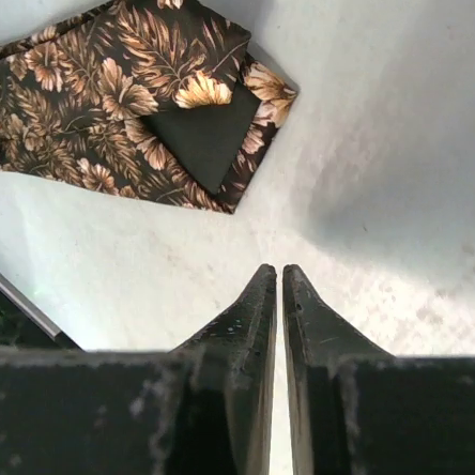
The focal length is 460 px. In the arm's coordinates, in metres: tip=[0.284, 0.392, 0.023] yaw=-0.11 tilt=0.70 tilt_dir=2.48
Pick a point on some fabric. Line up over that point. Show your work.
Fabric: at (31, 105)
Spot straight below the gripper: (304, 250)
Offset right in the picture ≈ -0.132 m
Offset up in the picture ≈ 0.034 m
Picture right, in the arm's axes = (cos(yaw), sin(yaw)) = (cos(-0.11), sin(-0.11)) = (0.994, -0.110)
Picture up, in the arm's axes = (-sin(yaw), cos(yaw)) = (0.110, 0.994)
Move = offset right × picture right + offset up × picture up = -0.132 × (0.994, -0.110) + 0.034 × (0.110, 0.994) = (-0.127, 0.048) m
New position = tip + move = (0.284, 0.392) + (-0.127, 0.048) = (0.157, 0.440) m
Length of the move = √((-0.127)² + 0.048²) = 0.136 m
Lined up to begin with (within 0.02 m)? 0.136 ≥ 0.02, so no
